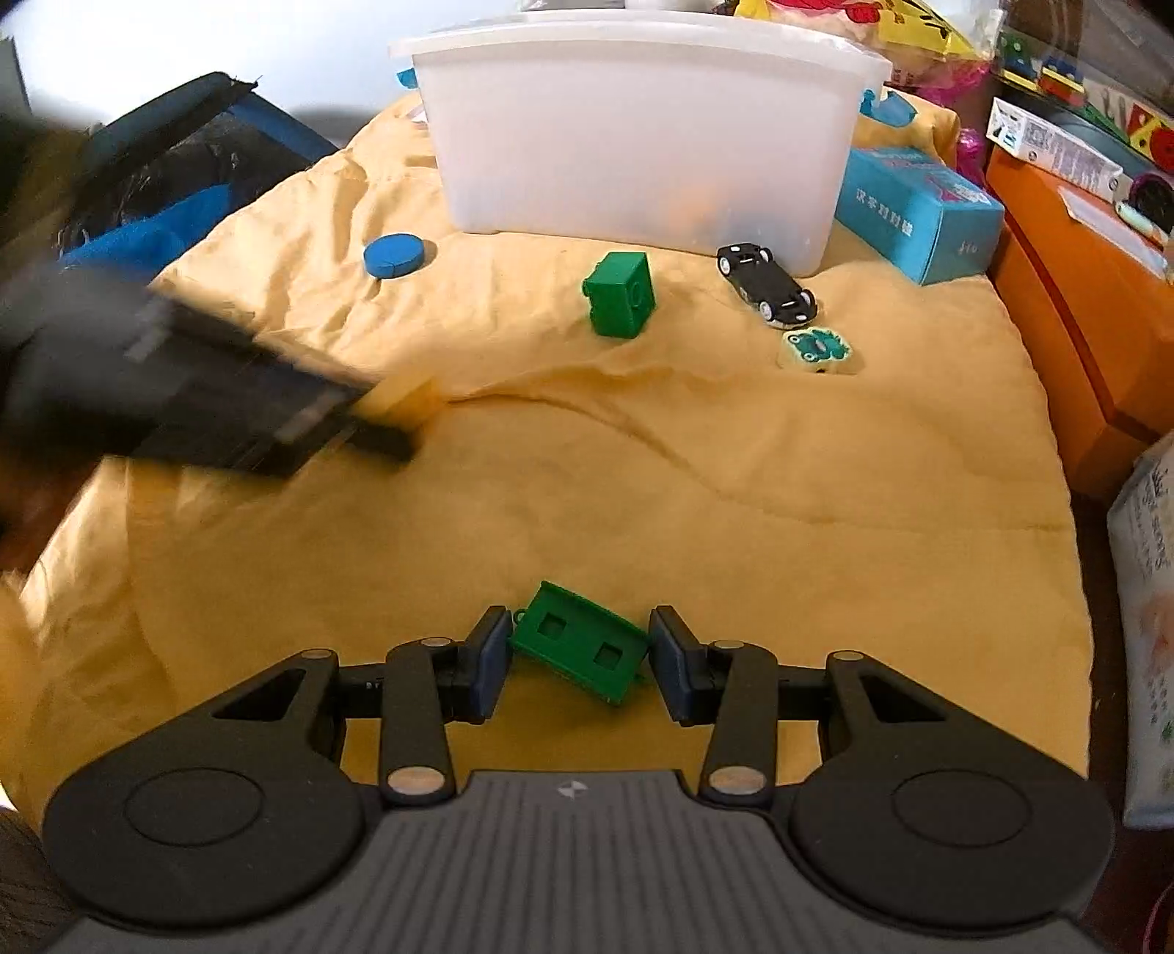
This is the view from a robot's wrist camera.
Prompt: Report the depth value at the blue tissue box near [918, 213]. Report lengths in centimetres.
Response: about 25.9 cm

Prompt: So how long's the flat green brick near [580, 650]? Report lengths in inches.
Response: about 1.4 in

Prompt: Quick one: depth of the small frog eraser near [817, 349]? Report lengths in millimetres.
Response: about 218 mm

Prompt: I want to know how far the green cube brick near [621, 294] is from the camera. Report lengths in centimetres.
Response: about 23.0 cm

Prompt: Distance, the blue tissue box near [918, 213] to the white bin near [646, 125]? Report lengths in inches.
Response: about 7.0 in

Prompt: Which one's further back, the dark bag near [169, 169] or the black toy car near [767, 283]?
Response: the dark bag

